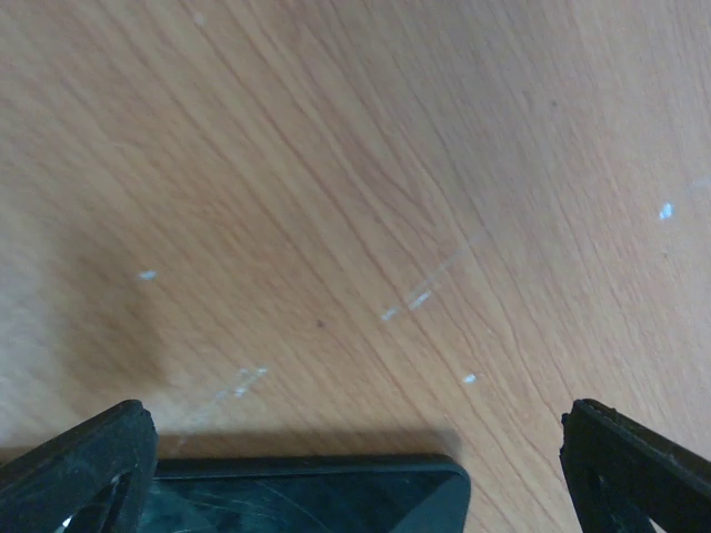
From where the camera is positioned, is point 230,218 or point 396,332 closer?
point 230,218

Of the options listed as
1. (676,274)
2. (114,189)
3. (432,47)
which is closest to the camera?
(114,189)

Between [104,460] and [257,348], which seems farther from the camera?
[257,348]

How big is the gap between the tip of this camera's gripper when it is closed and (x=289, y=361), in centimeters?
3.2

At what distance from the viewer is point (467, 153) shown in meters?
0.13

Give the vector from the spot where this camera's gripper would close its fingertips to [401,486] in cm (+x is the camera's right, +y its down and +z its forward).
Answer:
(1.4, 3.3, 3.9)

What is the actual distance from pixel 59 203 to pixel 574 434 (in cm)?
12.0

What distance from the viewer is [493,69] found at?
0.13 meters

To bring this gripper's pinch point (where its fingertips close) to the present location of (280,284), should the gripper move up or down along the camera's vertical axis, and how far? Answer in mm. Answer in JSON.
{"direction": "up", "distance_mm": 30}

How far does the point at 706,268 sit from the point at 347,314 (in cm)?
16.8

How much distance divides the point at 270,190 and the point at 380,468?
3.48 inches

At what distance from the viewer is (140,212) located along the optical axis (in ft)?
0.33

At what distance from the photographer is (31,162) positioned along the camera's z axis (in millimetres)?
91

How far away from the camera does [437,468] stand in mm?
140

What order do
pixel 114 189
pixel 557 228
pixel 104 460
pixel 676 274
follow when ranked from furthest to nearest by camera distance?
1. pixel 676 274
2. pixel 557 228
3. pixel 114 189
4. pixel 104 460

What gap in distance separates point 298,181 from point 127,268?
0.152 feet

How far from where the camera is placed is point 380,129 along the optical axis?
0.392 ft

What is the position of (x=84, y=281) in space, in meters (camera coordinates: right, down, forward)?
(-0.061, 0.003, 0.098)

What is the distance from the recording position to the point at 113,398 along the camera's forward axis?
10.4 cm

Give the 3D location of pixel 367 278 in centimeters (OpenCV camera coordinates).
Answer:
(0.4, 0.3, 12.5)

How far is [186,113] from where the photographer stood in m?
0.10

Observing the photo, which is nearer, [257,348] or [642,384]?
[257,348]

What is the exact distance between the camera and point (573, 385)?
16.6 centimetres

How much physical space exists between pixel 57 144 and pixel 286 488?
0.10 metres

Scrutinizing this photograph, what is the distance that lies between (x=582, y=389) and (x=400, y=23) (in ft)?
0.48

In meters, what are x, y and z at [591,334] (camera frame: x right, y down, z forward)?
(0.092, 0.026, 0.165)

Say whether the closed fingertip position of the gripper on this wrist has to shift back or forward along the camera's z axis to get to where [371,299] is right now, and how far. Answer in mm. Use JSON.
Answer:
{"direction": "forward", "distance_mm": 32}
